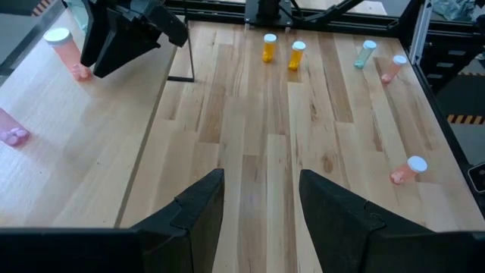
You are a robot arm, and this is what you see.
To give the pink medicine bottle located at (x=14, y=133) more sideways clearance from the white cap located at (x=417, y=163), which way should the pink medicine bottle located at (x=14, y=133) be slid in the image, left or right?

Left.

A helper must lay a rope straight from the camera to one object. Which requires the longest rope, the pink medicine bottle located at (x=14, y=133) or the white cap located at (x=417, y=163)?

The white cap.

Advising a photographer using on-camera flash on two matching objects: which risks being overexposed, the pink medicine bottle located at (x=14, y=133) or the white cap located at (x=417, y=163)?

The pink medicine bottle.

If the white cap located at (x=417, y=163) were in the middle of the frame, which direction, right or left, would the camera turn to put the pink medicine bottle located at (x=14, y=133) there instead?

Left.

